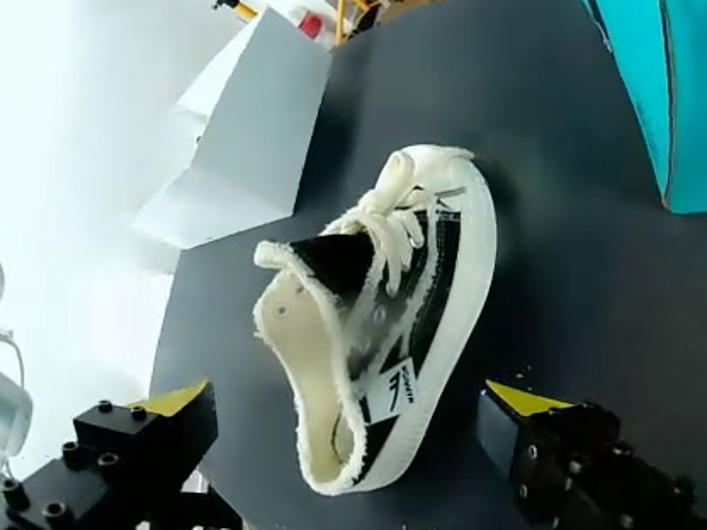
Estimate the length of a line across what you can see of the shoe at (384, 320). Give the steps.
Actual size ≈ 14.5 cm
Edges: (276, 355), (488, 288)
Size in pixels = sqrt((488 - 276)^2 + (355 - 288)^2) = 222 px
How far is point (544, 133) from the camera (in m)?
0.23
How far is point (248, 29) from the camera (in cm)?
45.2
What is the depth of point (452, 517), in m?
0.19
